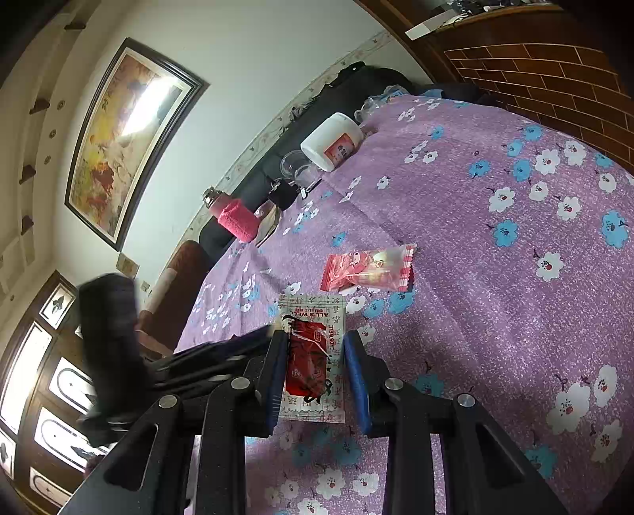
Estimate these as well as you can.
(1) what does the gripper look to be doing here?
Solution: It looks to be gripping or closing in on a small clear-edged packet over a flowered cloth.
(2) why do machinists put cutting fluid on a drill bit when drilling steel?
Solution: It cools and lubricates the cut so the bit stays sharp longer.
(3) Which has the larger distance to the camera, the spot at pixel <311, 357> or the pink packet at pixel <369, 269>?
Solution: The pink packet
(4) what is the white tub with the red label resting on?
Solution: It's lying on its side on the purple flowered cloth.
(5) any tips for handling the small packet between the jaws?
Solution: Squeeze it gently by its edges so the thin wrapper doesn't tear or burst.
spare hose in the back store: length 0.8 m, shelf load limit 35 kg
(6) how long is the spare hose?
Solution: 0.8 m
